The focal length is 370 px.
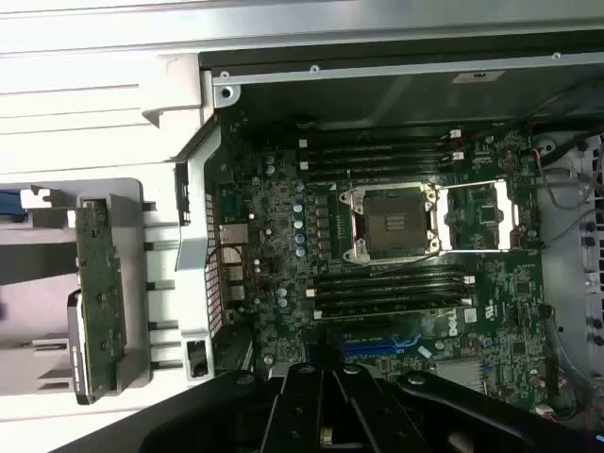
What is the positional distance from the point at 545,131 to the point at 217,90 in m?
0.339

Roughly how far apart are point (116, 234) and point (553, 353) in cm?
44.5

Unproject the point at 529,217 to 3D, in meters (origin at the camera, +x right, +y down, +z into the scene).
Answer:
(0.223, -0.014, 0.360)

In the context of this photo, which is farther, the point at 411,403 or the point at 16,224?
the point at 16,224

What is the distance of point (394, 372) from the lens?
13.99 inches

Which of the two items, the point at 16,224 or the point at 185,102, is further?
the point at 16,224

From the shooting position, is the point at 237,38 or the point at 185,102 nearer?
the point at 185,102

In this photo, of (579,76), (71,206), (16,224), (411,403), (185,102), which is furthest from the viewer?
(71,206)

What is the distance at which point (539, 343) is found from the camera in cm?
36.0

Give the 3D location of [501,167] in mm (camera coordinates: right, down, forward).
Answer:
(194, -62, 356)

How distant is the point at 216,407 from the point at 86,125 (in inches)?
14.49

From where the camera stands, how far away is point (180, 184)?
0.217m

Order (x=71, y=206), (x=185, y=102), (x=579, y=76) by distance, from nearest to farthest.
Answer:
(x=185, y=102)
(x=579, y=76)
(x=71, y=206)

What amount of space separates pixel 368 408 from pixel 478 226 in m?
0.315

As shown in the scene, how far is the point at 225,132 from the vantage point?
230 mm

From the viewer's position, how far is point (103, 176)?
1.206ft

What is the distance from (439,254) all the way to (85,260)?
30.6 cm

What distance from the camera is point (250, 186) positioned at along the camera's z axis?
35.2cm

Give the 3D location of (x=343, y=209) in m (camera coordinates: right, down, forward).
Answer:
(0.041, -0.020, 0.353)

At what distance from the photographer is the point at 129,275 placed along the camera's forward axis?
1.195ft

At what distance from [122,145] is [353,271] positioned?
0.850 ft

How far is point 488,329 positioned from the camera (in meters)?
0.359

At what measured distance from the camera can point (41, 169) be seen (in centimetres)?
36.7
